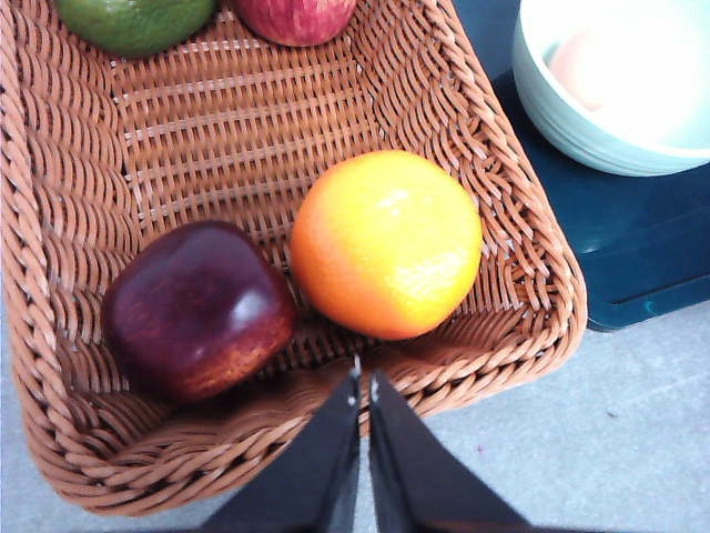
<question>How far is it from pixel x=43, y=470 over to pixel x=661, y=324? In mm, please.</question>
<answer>275 mm</answer>
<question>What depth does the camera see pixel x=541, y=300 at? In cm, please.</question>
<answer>19.7 cm</answer>
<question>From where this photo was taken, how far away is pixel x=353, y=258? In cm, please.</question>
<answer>18.1 cm</answer>
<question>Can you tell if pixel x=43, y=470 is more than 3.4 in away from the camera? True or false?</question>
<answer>true</answer>
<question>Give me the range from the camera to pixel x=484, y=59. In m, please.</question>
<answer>0.310 m</answer>
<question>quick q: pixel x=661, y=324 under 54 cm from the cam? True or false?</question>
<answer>true</answer>
